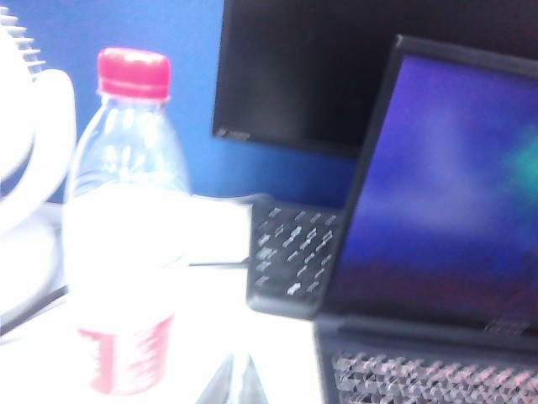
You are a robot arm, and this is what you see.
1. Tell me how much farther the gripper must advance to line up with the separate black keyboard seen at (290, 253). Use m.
0.260m
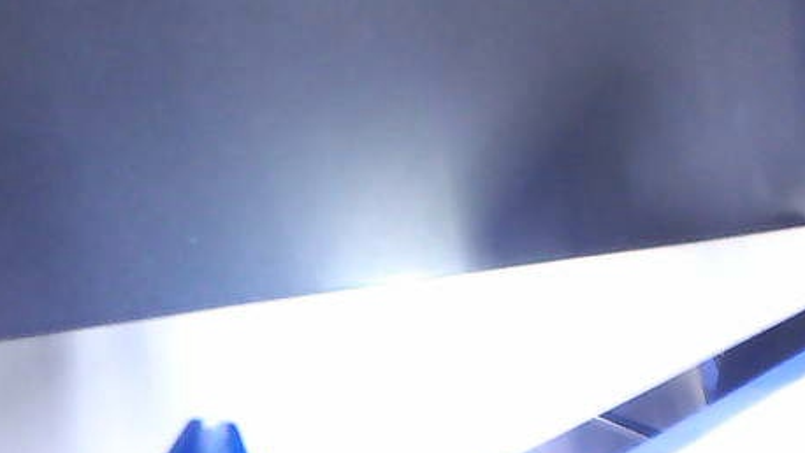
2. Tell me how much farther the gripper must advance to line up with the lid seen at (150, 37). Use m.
0.052m
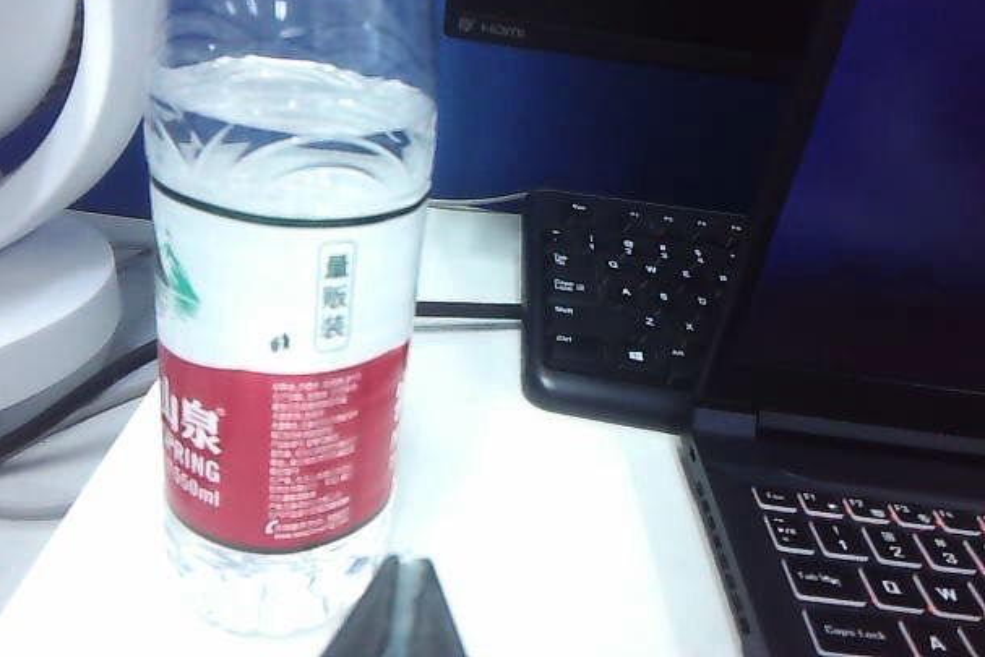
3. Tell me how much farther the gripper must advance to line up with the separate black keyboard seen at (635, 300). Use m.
0.234m
